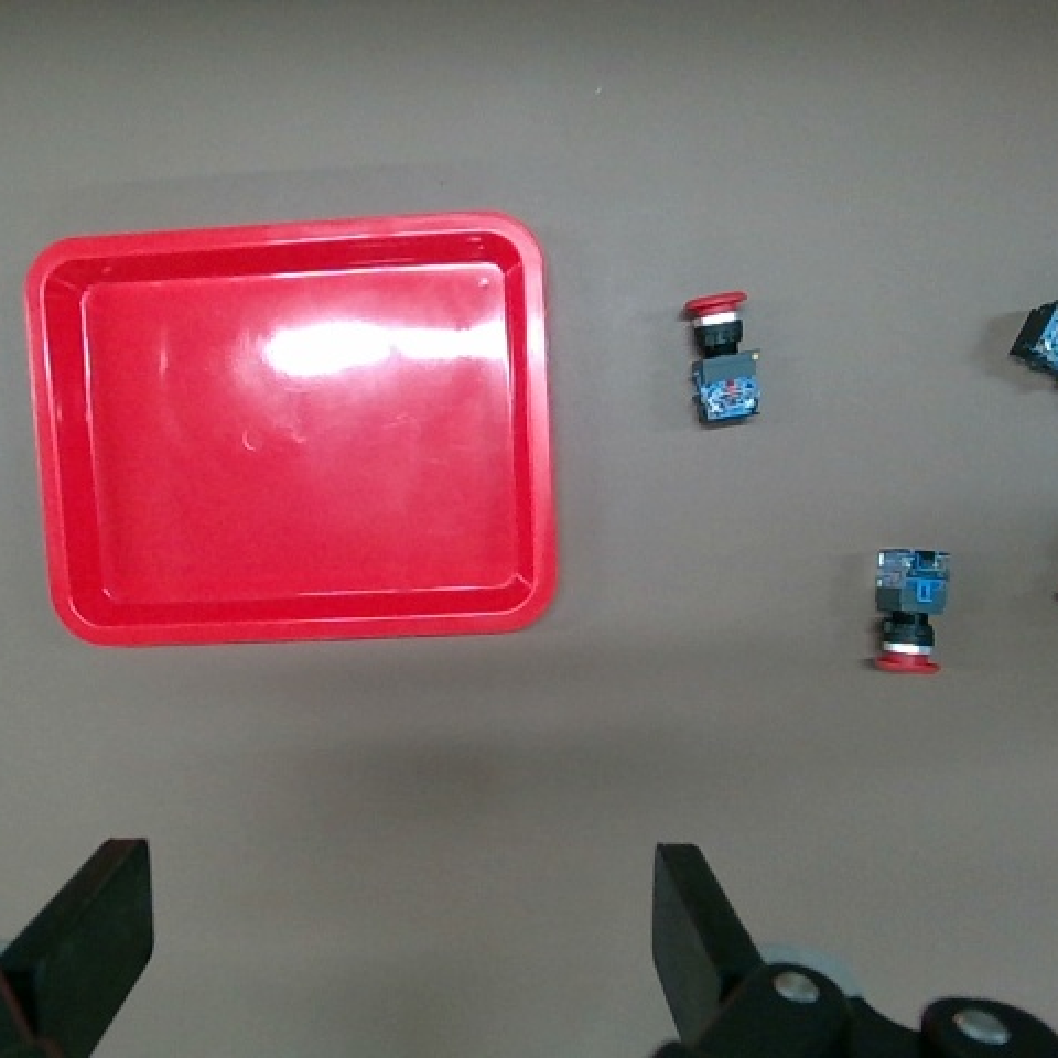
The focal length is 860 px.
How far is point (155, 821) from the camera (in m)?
0.597
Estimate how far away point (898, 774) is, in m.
0.574
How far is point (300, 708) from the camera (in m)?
0.586
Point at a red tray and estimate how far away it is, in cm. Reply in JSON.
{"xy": [292, 417], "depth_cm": 56.8}
